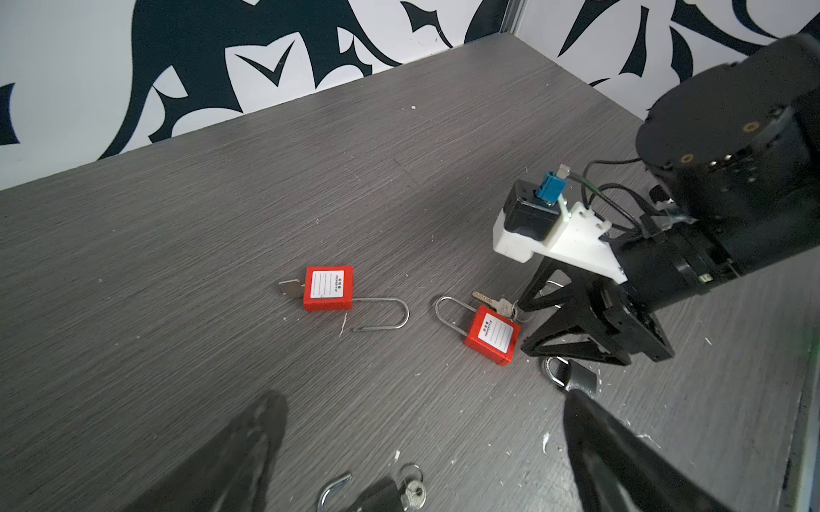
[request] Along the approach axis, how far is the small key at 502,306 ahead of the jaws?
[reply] 19.7 cm.
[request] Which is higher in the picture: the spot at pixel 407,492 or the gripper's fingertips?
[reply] The gripper's fingertips.
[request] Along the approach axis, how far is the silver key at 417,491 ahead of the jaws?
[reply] 6.0 cm.
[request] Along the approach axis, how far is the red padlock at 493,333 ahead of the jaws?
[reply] 15.6 cm.
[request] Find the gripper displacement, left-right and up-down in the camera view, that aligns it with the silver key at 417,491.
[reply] Left 0.2 cm, then down 18.0 cm.
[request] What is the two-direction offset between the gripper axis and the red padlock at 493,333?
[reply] Right 7.6 cm, then down 11.4 cm.
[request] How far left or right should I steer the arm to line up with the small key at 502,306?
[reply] Right 9.5 cm.
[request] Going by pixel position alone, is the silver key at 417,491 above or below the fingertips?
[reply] Below.
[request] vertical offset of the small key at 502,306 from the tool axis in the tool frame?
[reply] Down 11.5 cm.
